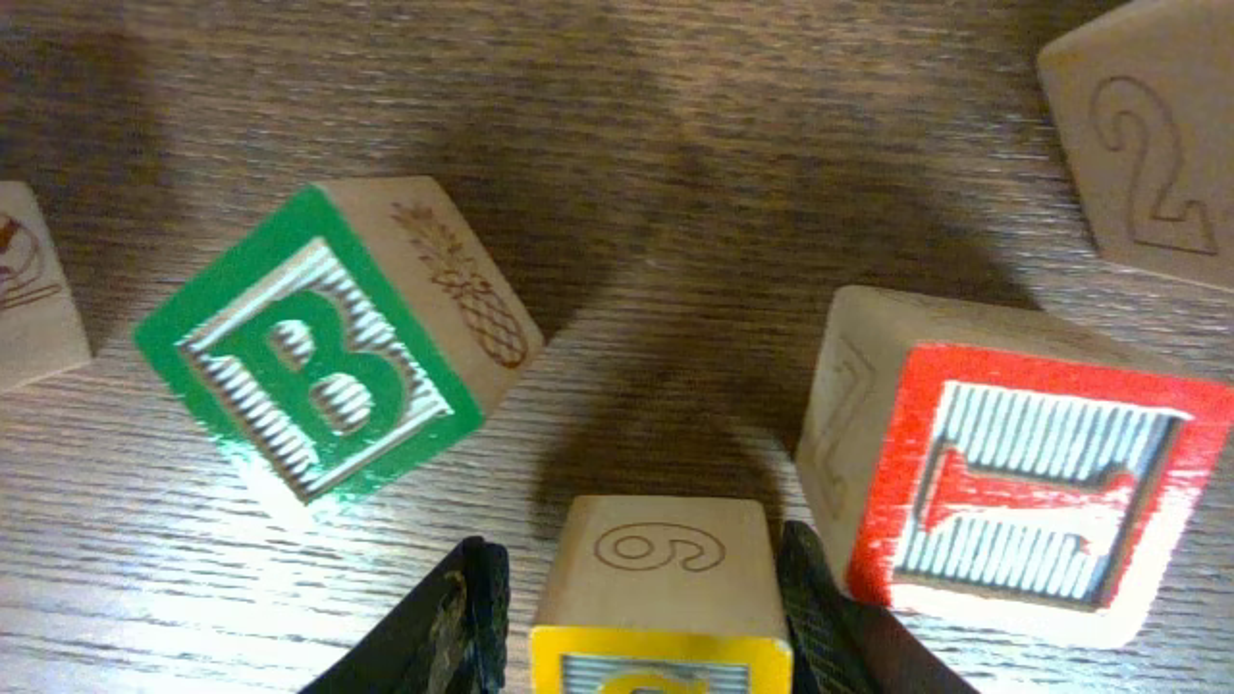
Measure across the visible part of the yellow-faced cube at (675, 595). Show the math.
Physical size: about 2.8 cm
Edge pixels: (544, 595), (777, 595)
Size in the image = 777 - 544 = 233 px
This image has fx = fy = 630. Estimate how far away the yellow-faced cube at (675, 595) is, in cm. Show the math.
Depth = focal length * physical size / size in the image = 630 * 2.8 / 233 = 7.6 cm
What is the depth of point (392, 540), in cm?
10.9
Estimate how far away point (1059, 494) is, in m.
0.062
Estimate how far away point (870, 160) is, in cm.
8.4
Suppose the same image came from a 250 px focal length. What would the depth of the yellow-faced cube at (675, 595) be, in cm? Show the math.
Depth = focal length * physical size / size in the image = 250 * 2.8 / 233 = 3.0 cm
